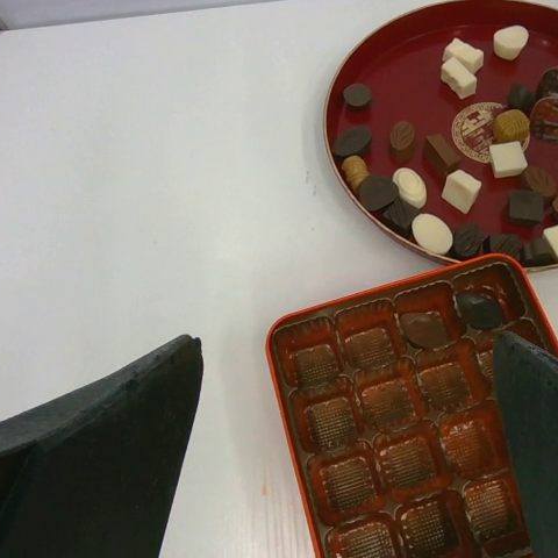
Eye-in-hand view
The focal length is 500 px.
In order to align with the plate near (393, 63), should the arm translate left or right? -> Right
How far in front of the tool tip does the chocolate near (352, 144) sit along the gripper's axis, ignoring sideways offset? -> 29 cm
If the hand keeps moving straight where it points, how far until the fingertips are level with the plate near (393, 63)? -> 40 cm
